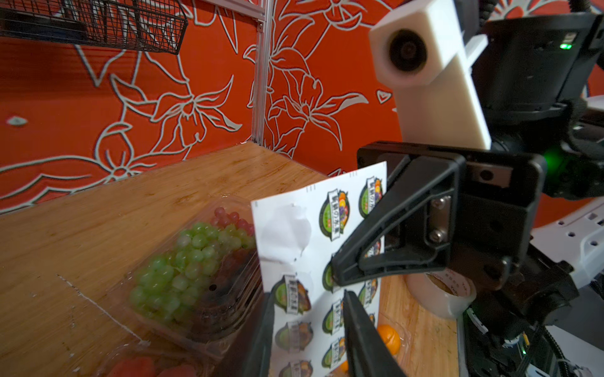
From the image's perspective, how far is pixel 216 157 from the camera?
2.188 feet

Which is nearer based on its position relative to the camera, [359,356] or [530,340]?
[359,356]

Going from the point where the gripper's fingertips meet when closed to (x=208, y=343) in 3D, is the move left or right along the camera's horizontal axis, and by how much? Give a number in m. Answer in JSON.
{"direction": "left", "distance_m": 0.107}

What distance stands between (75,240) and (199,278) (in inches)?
10.41

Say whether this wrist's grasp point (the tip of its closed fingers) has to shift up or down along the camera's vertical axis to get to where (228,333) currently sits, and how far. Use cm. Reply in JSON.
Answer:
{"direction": "down", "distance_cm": 10.7}

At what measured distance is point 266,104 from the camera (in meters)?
0.82

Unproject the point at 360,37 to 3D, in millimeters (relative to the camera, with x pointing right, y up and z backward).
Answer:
(154, 379, -592)

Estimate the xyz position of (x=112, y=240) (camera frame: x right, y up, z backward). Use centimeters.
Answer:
(-32.6, -9.2, -35.5)

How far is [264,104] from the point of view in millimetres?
824

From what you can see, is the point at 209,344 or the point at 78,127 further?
the point at 78,127

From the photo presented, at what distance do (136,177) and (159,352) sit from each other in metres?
0.42

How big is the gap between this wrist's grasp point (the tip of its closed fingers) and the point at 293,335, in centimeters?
2.4

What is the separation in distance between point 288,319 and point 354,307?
37 millimetres

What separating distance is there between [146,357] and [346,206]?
26.7 centimetres

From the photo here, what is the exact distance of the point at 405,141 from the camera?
16.9 centimetres

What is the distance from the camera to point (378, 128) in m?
0.65

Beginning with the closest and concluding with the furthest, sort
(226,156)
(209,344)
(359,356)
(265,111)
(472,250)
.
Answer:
(359,356) → (472,250) → (209,344) → (226,156) → (265,111)

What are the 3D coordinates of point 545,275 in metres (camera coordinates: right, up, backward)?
(0.314, -0.115, -0.277)

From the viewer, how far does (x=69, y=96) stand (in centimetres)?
40.0

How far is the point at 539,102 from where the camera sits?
13.7cm

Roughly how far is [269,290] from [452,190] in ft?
0.37

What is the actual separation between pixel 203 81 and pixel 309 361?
68.6 cm

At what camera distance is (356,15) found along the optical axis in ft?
1.90

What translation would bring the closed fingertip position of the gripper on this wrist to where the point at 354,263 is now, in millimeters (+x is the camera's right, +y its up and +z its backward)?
(25, 11, -15)

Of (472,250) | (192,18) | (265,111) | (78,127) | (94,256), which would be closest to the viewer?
(472,250)

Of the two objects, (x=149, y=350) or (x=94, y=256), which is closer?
(x=149, y=350)

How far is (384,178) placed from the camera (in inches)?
4.76
